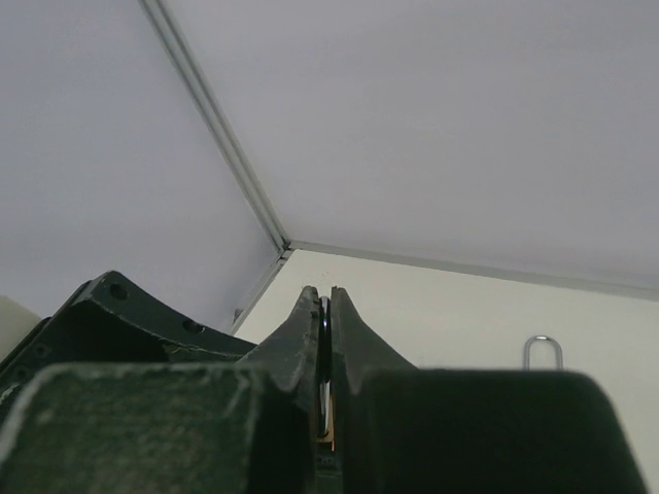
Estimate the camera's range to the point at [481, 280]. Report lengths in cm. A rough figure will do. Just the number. 67
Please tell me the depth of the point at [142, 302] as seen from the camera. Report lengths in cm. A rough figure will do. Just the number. 16
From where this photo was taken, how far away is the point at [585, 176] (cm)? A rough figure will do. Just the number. 51
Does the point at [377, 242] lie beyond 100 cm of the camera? no
